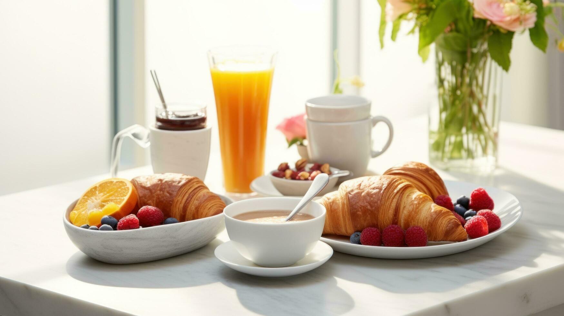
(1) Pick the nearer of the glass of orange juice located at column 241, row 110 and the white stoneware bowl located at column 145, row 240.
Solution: the white stoneware bowl
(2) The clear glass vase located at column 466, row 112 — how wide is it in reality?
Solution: 0.098 m
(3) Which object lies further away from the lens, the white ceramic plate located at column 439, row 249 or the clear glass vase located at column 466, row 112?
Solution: the clear glass vase
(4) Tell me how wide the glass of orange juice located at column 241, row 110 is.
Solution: 0.065 m
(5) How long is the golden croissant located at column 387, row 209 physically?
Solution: 0.141 m
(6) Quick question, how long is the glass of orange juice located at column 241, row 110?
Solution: 0.192 m
